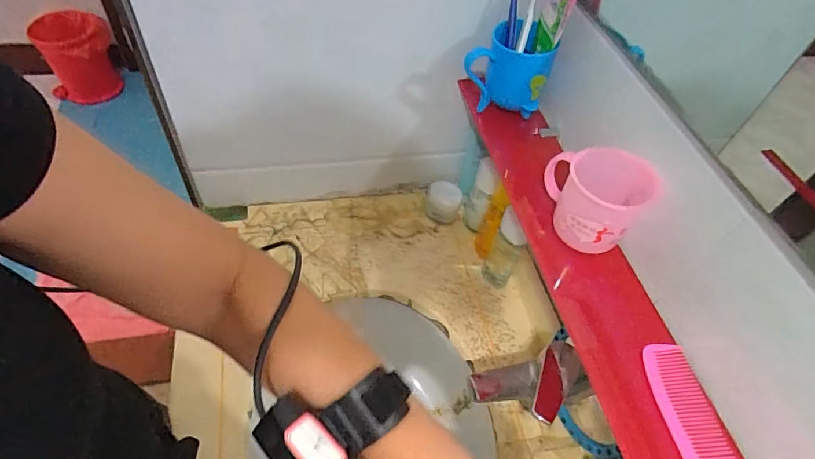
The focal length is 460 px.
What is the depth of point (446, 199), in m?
0.79
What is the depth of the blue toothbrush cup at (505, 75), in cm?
60.8
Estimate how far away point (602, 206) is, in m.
0.45
